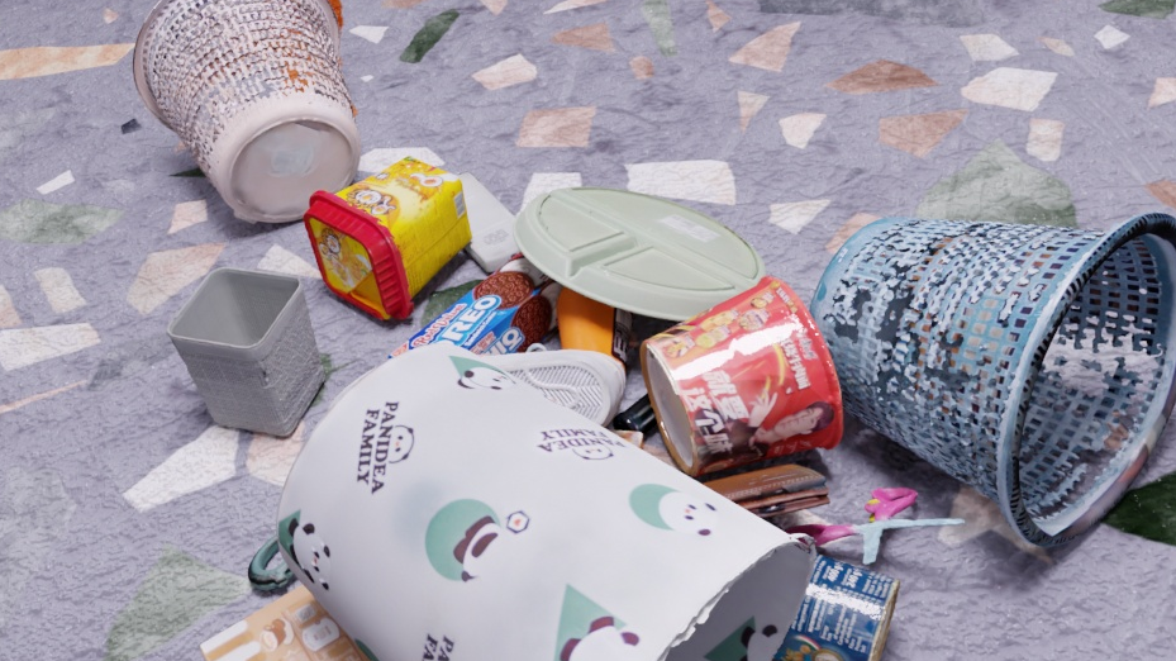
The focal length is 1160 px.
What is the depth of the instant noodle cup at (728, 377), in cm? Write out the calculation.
Opposite edges: (654, 411), (830, 352)
Real size across the view: about 13.7 cm
Size in pixels = sqrt((830 - 654)^2 + (411 - 352)^2) = 186 px
Depth = focal length * real size / size in pixels = 1160 * 13.7 / 186 = 85.4 cm
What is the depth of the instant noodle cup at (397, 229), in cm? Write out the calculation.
Opposite edges: (307, 234), (470, 234)
Real size across the view: about 15.1 cm
Size in pixels = 470 - 307 = 163 px
Depth = focal length * real size / size in pixels = 1160 * 15.1 / 163 = 107.5 cm
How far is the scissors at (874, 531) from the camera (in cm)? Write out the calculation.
Opposite edges: (789, 532), (963, 520)
Real size across the view: about 12.0 cm
Size in pixels = sqrt((963 - 789)^2 + (532 - 520)^2) = 174 px
Depth = focal length * real size / size in pixels = 1160 * 12.0 / 174 = 80.0 cm
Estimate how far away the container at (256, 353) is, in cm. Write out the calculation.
Opposite edges: (248, 269), (249, 432)
Real size across the view: about 13.7 cm
Size in pixels = sqrt((249 - 248)^2 + (432 - 269)^2) = 163 px
Depth = focal length * real size / size in pixels = 1160 * 13.7 / 163 = 97.5 cm
